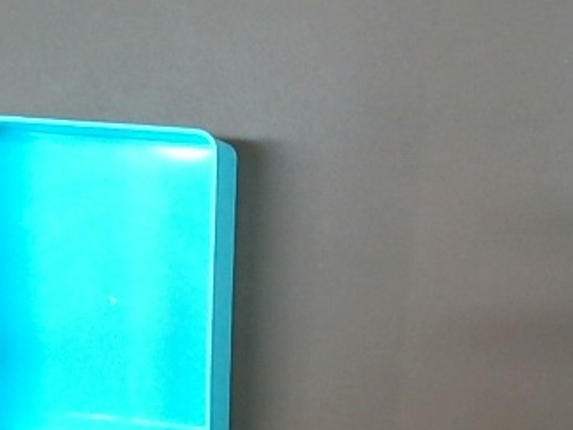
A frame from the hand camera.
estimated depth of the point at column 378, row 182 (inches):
23.7
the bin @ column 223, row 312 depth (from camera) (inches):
23.3
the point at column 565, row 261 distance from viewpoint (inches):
22.8
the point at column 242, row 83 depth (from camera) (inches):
24.2
